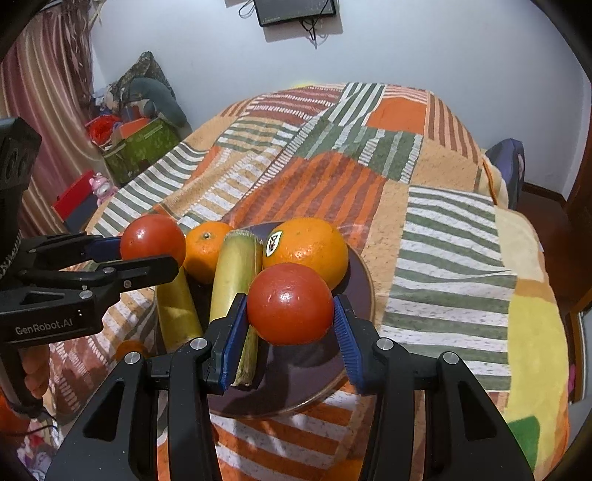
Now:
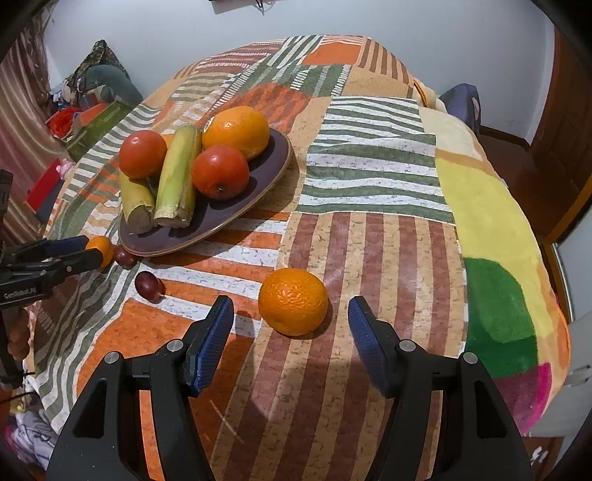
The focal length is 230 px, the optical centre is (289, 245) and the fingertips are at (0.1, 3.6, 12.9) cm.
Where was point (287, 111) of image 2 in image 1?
[358, 204]
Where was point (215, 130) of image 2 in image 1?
[284, 257]
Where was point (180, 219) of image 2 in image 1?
[244, 385]
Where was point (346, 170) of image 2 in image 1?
[425, 319]
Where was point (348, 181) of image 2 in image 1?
[424, 334]
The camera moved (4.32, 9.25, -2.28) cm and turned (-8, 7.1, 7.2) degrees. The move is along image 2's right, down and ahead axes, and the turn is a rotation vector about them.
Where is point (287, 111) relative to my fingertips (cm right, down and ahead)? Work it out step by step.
Match in image 1: (358, 204)
Lens distortion: too large to triangulate
Estimated depth ≈ 27.6 cm
Right of the camera ≈ -0.3 cm
Down from the camera ≈ -18.3 cm
Offset = (right, down, depth) − fingertips = (-0.3, -18.3, 27.6) − (0.1, 3.6, 12.9) = (-0.4, -21.9, 14.7) cm
Is that point where the fingertips would close? no
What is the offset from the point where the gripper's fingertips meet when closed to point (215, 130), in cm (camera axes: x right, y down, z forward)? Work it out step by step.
Match in image 1: (284, 257)
Lens distortion: too large to triangulate
Estimated depth ≈ 17.8 cm
Right of the camera ≈ -6.5 cm
Down from the camera ≈ -10.2 cm
Offset = (right, down, depth) − fingertips = (-6.5, -10.2, 17.8) − (0.1, 3.6, 12.9) = (-6.6, -13.8, 4.9) cm
Is that point where the fingertips would close? no
